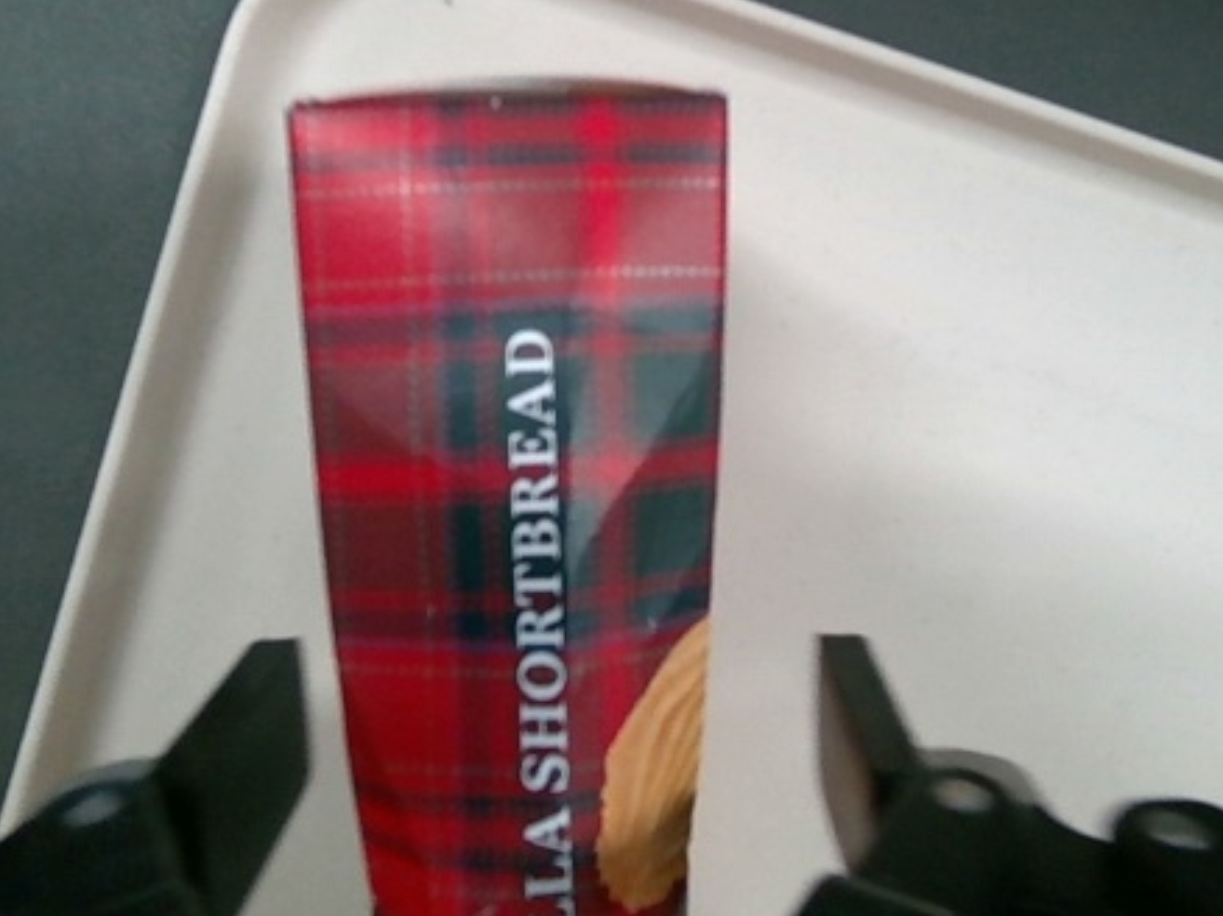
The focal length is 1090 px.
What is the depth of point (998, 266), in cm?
21.1
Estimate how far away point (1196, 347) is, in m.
0.22
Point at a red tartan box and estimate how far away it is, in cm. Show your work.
Pixel: (506, 244)
Edges: (322, 526), (710, 526)
Span in the image = 710 - 322 = 388 px
Physical span ≈ 3.4 cm
Depth = focal length · physical span / span in the image = 1090 · 3.4 / 388 = 9.6 cm
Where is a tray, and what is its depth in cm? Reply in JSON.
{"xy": [1109, 423], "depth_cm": 21.5}
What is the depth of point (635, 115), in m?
0.09
